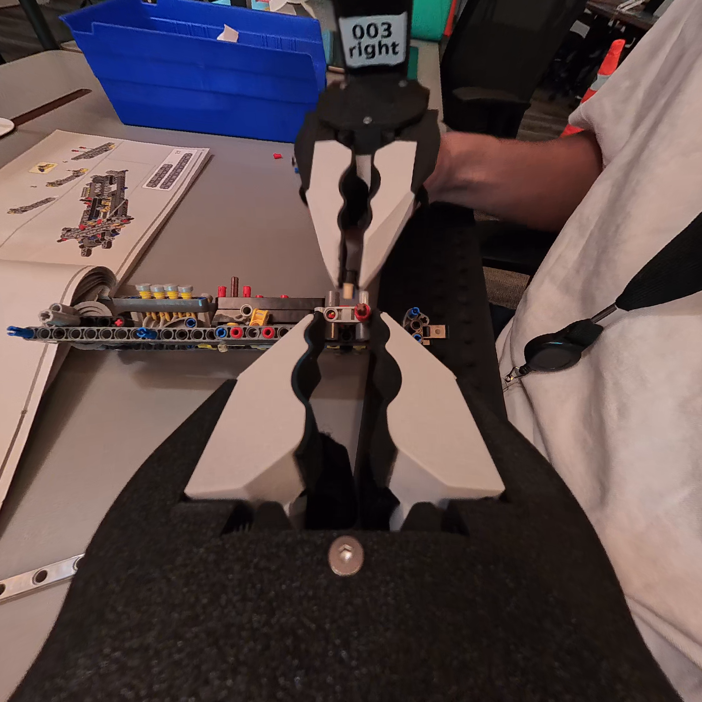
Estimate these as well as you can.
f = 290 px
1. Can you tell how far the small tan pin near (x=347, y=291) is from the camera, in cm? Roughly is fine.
Estimated at 15 centimetres.
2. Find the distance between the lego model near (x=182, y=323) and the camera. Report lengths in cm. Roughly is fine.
17 centimetres, roughly.
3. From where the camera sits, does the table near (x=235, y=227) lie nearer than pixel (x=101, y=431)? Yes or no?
No.
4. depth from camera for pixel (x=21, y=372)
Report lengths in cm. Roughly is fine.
That's 19 centimetres.
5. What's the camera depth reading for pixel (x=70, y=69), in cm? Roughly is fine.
51 centimetres, roughly.
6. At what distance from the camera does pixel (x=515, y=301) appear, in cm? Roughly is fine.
That's 127 centimetres.
